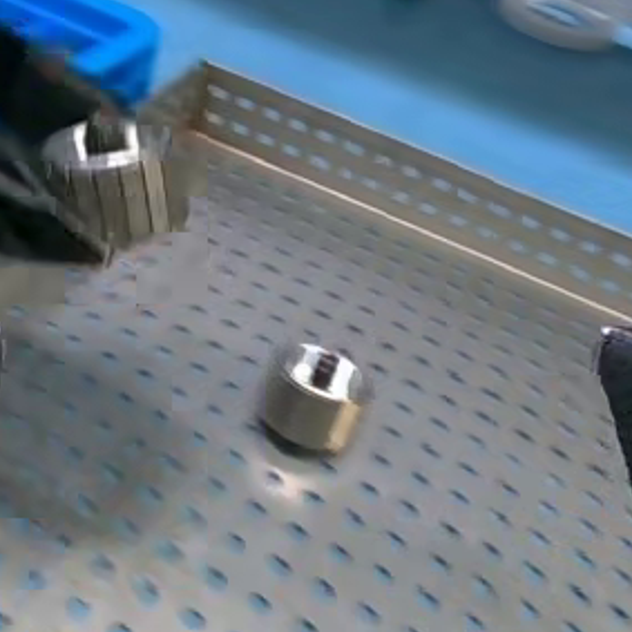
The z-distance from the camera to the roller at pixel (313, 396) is 29.7 cm.
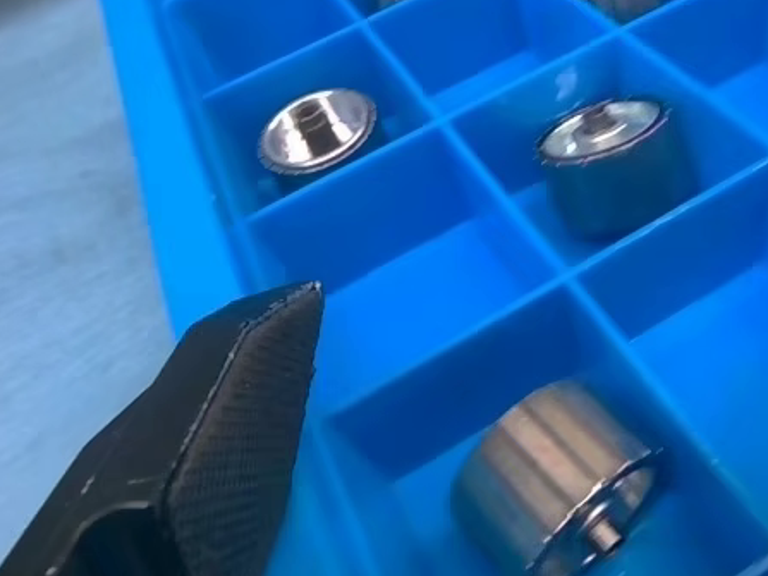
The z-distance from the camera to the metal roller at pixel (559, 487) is 11.0 cm.
